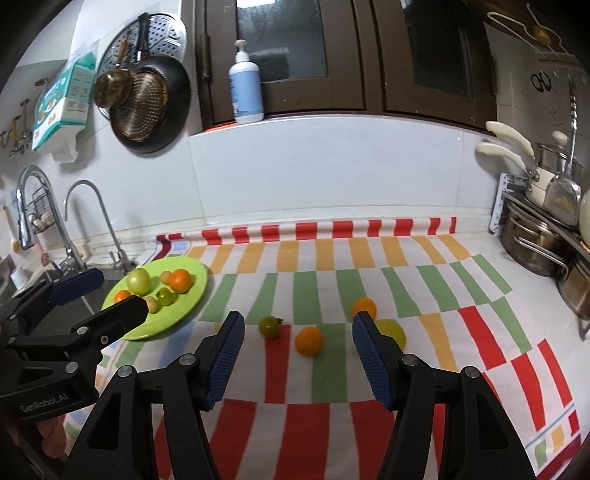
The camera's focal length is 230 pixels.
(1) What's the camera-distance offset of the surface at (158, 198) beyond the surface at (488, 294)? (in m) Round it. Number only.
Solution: 0.18
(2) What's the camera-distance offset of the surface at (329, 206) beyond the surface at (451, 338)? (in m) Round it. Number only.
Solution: 0.23
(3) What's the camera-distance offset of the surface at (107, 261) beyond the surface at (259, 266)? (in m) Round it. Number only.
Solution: 0.08
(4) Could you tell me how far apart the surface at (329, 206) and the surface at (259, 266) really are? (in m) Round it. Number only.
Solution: 0.19
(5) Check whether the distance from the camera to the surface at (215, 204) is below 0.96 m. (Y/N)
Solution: Y
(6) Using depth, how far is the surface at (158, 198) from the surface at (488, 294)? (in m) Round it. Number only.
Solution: 0.71
